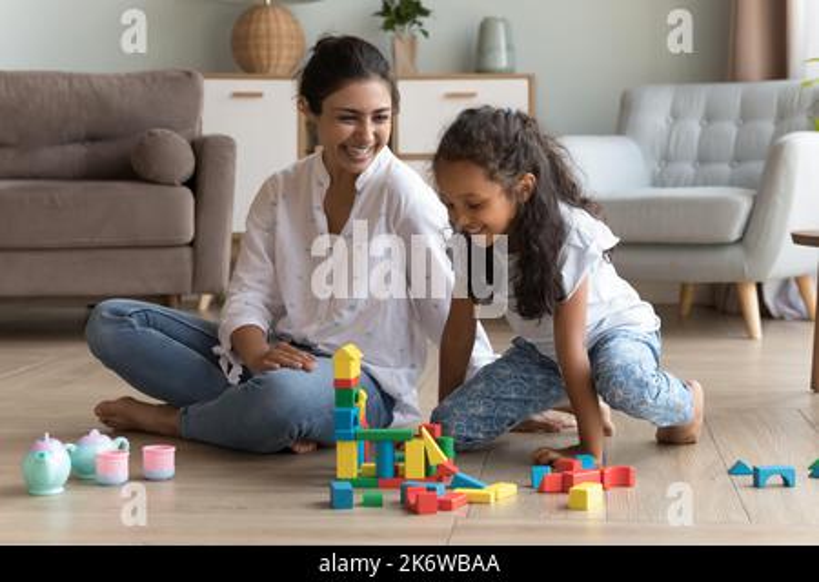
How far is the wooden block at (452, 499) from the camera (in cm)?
303.5
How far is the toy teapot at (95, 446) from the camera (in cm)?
338.6
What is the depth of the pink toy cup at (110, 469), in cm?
331.8
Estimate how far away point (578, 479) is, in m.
3.224
